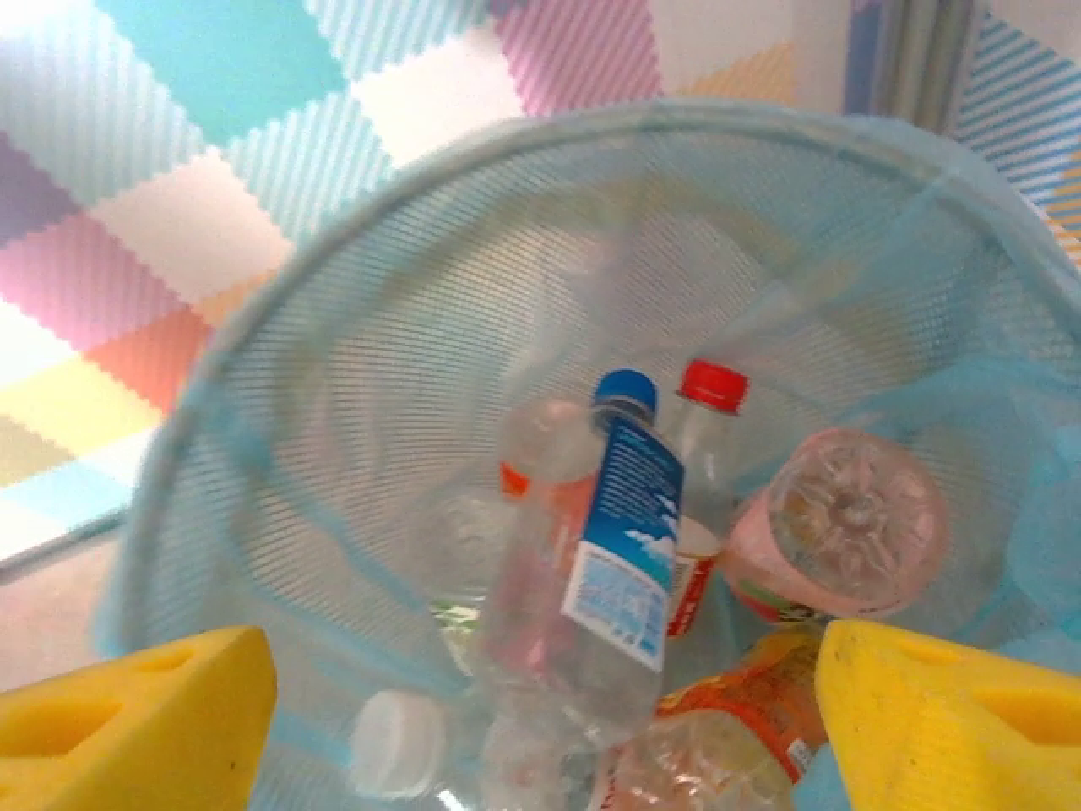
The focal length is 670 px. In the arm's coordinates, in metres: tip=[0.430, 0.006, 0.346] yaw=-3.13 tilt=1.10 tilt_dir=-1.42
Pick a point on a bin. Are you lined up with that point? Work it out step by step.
Bin: at (321, 406)
Where the gripper would land if lowered vertically: (667, 778)
Offset right in the image: about -0.113 m
Offset up in the image: about 0.127 m
Image right, in the arm's axes = (cos(yaw), sin(yaw)) = (cos(-3.13), sin(-3.13)) = (-1.000, -0.012)
Image up, in the arm's axes = (-sin(yaw), cos(yaw)) = (0.012, -1.000)
Move = offset right * image right + offset up * image up = -0.113 * (-1.000, -0.012) + 0.127 * (0.012, -1.000) = (0.115, -0.126) m
New position = tip + move = (0.430, 0.006) + (0.115, -0.126) = (0.545, -0.120) m
Distance to move = sqrt(0.115^2 + (-0.126)^2) = 0.171 m
Lined up (within 0.02 m)? 0.171 >= 0.02, so no
